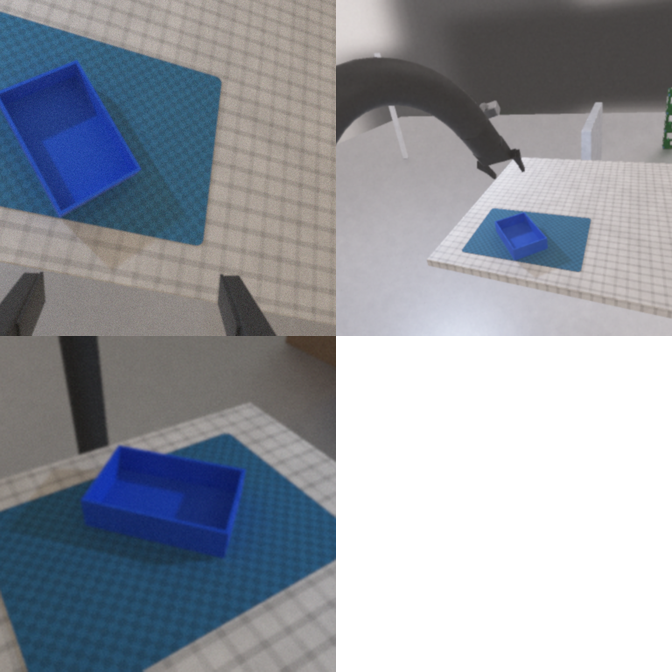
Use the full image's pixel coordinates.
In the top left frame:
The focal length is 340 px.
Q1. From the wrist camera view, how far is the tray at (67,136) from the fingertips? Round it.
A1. Approx. 35 cm.

